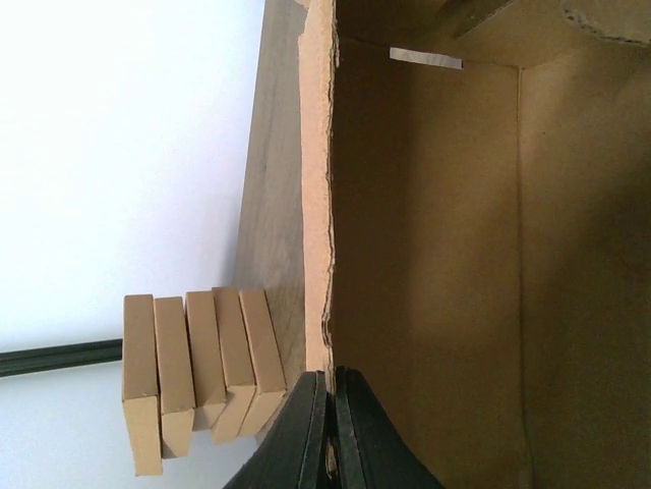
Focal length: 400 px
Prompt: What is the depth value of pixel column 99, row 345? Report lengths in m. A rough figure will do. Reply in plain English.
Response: Pixel column 99, row 345 lies at roughly 0.72 m from the camera.

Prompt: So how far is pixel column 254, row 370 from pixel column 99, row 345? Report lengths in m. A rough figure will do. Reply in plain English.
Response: From pixel column 254, row 370 to pixel column 99, row 345 it is 0.44 m.

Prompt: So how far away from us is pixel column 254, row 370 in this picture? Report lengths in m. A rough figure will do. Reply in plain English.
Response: The range from the camera to pixel column 254, row 370 is 0.45 m.

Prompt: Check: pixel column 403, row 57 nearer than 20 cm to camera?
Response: Yes

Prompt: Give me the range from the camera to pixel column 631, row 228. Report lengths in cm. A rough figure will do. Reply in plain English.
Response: From the viewpoint of this photo, pixel column 631, row 228 is 12 cm away.

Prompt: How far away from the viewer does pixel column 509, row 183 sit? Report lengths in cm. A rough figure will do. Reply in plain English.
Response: The distance between the lens and pixel column 509, row 183 is 15 cm.

